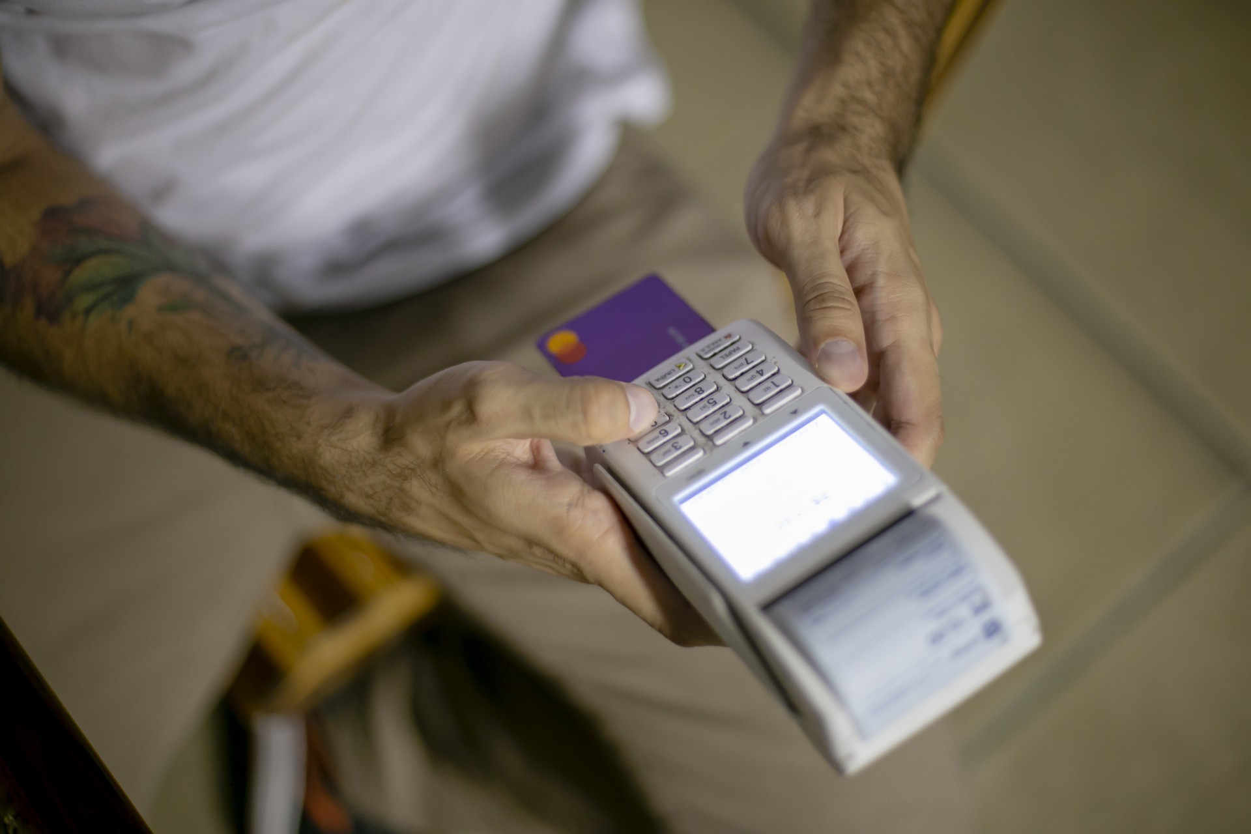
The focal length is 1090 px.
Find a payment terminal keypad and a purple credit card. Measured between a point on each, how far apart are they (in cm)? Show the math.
Payment terminal keypad: at (711, 401), depth ≈ 37.1 cm
Purple credit card: at (625, 333), depth ≈ 42.1 cm
Difference across the image ≈ 4.0 cm
Depth difference = 42.1 - 37.1 = 5.0 cm
Straight-line distance = sqrt(difference across the image^2 + depth difference^2) = sqrt(4.0^2 + 5.0^2) = 6.4 cm
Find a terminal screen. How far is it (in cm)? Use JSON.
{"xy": [786, 495], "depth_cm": 34.8}
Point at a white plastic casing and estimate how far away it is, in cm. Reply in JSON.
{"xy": [810, 560], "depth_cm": 33.0}
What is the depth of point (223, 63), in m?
0.438
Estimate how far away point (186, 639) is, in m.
0.557
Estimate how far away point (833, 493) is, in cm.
34.3
